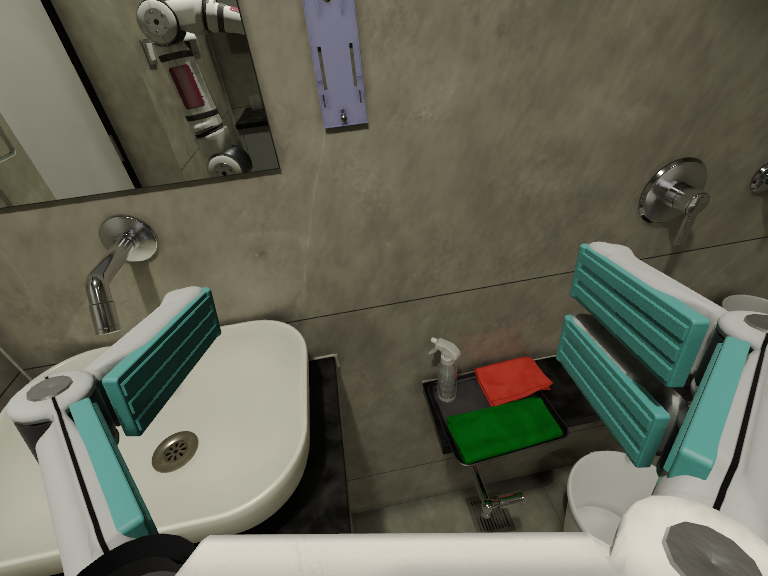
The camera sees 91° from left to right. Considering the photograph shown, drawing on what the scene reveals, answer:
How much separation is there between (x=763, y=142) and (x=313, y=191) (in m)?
0.825

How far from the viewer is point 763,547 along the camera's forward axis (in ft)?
0.122

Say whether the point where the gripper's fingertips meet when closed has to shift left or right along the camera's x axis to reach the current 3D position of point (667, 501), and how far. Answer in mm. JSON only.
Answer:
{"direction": "right", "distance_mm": 29}

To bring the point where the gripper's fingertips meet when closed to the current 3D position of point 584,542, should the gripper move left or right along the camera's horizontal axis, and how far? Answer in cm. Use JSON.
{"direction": "right", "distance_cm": 1.9}

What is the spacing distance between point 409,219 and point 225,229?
0.308 m

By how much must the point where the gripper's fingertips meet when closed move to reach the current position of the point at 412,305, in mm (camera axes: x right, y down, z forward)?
(57, 30, 646)

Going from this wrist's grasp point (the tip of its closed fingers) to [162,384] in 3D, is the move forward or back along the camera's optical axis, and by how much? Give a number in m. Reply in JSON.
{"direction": "back", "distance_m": 0.030}

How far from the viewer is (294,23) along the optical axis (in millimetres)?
474

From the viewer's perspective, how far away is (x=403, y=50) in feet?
1.676

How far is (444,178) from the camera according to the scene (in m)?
0.628

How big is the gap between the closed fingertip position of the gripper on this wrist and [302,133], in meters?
0.495

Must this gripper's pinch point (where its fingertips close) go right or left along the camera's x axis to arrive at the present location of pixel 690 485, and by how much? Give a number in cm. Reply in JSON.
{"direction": "right", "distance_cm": 3.7}

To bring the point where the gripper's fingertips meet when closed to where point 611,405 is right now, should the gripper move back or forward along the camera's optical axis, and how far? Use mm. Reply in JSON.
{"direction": "back", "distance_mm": 26}

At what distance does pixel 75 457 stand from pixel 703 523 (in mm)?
91

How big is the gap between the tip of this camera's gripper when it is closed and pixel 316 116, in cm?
49.1

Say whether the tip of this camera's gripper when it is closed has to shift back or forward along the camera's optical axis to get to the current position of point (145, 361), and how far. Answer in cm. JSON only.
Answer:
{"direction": "back", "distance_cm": 3.7}

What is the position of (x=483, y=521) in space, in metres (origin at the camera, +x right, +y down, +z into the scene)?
(0.321, 0.752, 1.213)

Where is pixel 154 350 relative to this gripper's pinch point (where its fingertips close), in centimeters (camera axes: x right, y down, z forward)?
(-6.2, 1.0, -3.3)

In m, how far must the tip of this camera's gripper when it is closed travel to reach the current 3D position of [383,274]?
0.589

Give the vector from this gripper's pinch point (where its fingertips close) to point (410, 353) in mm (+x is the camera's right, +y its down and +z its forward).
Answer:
(58, 143, 728)
